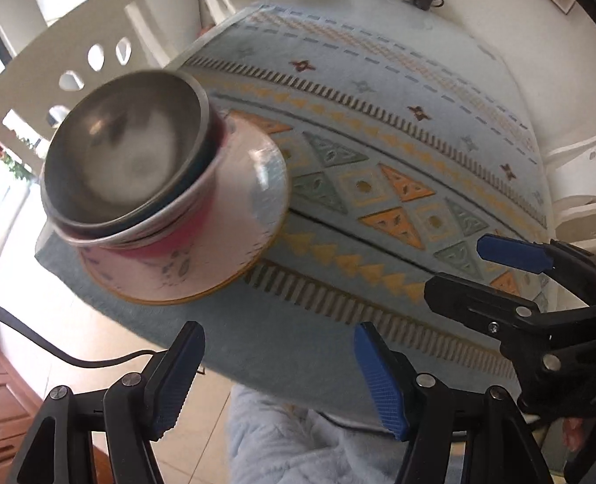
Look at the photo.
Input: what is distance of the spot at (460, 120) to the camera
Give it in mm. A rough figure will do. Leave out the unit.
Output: 379
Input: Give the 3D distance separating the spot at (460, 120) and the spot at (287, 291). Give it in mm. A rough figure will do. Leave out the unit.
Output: 419
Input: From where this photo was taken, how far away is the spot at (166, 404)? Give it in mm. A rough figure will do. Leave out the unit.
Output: 65
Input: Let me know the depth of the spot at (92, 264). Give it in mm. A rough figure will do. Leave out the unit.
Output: 168
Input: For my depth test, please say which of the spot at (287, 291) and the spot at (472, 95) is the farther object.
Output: spot at (472, 95)
